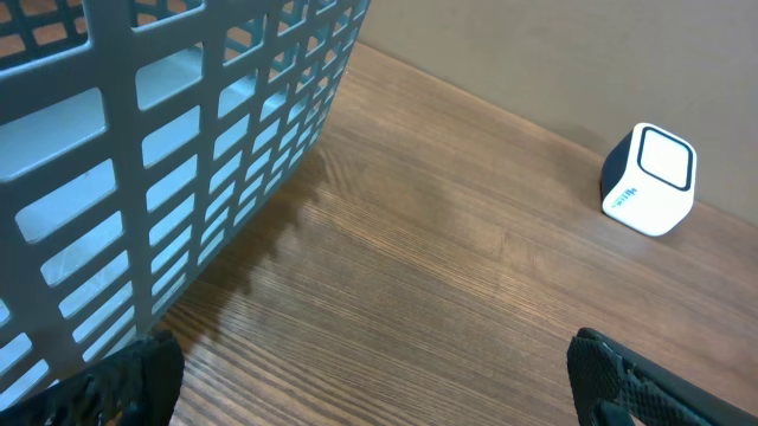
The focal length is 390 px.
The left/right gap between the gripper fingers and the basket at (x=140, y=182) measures 0.08 m to the left.
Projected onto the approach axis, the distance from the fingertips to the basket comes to 0.04 m.
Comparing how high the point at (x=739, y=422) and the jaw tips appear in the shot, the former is lower.
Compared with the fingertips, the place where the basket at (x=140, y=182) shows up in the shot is higher.
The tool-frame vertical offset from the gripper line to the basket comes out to 0.03 m up.
